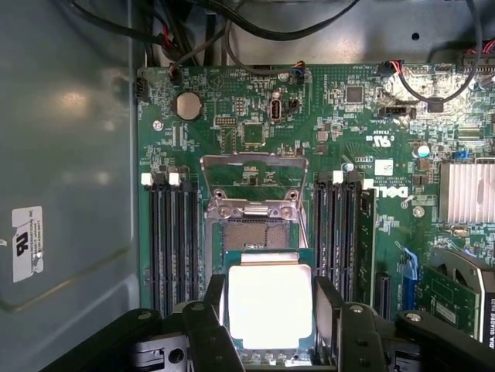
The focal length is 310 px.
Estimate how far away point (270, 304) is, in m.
0.135
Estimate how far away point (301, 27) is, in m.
0.235
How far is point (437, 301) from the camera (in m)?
0.191
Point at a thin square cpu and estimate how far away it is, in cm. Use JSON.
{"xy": [268, 304], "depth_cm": 13.5}
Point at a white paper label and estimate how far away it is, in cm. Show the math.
Location: (27, 242)
Opposite edges: (27, 208), (28, 277)
Span in pixels = √((28 - 27)² + (277 - 208)²) = 69 px
Physical span ≈ 3.0 cm
Distance from the camera = focal length × physical span / span in pixels = 310 × 3.0 / 69 = 13.5 cm
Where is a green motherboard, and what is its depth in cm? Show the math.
Location: (255, 132)
Opposite edges: (139, 200), (452, 200)
Span in pixels = 452 - 139 = 313 px
Physical span ≈ 23.2 cm
Distance from the camera = focal length × physical span / span in pixels = 310 × 23.2 / 313 = 23.0 cm
